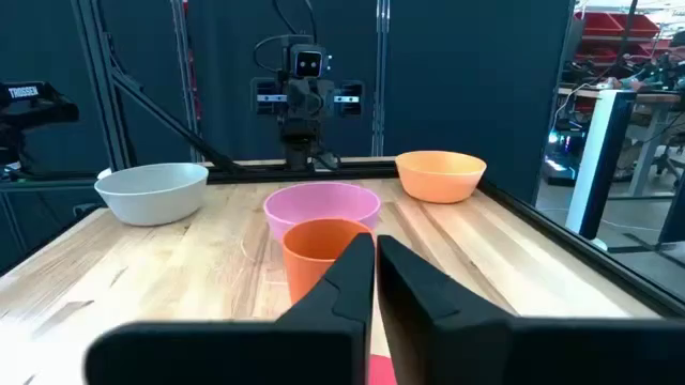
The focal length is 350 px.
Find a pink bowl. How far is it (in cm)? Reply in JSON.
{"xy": [326, 199], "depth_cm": 52.5}
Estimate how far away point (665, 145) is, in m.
2.584
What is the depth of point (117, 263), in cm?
44.4
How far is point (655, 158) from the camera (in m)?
2.685
